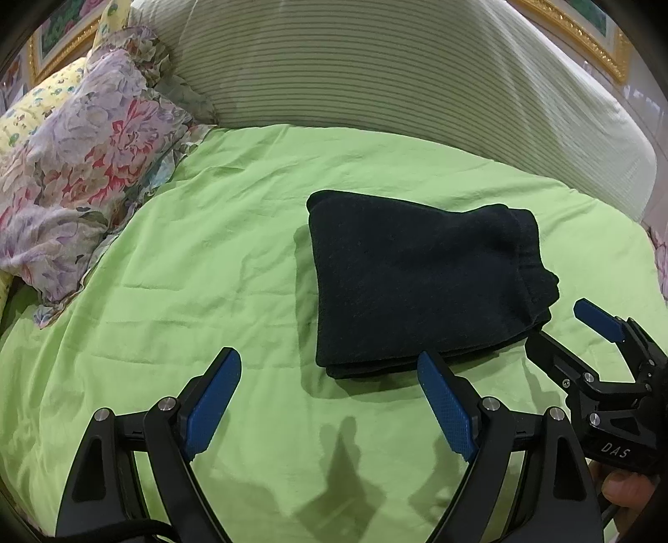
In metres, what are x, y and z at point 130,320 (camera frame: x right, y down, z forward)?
(-0.201, 0.041, 0.201)

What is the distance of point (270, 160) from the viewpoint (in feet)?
1.05

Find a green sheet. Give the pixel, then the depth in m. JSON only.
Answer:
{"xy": [209, 259], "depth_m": 0.244}

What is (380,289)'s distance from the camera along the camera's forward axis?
17.7cm

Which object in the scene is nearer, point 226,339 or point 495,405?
point 495,405

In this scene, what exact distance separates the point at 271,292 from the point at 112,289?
194mm

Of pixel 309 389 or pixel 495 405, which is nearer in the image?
pixel 495 405

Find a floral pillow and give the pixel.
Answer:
[79, 176]

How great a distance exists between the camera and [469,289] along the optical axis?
18.3 cm

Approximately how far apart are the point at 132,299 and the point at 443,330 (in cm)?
29.1

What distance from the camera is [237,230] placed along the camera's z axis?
0.867 feet

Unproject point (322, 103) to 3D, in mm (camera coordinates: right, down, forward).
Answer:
(-11, -272, 332)

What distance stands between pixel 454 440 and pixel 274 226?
25.3 centimetres

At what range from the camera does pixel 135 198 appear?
28.5cm

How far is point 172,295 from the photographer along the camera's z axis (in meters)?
0.22

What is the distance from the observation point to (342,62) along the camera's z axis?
0.28m

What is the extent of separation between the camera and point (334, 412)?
179 mm

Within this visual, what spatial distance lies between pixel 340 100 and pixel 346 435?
1.387ft

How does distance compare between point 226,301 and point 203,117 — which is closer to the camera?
point 226,301
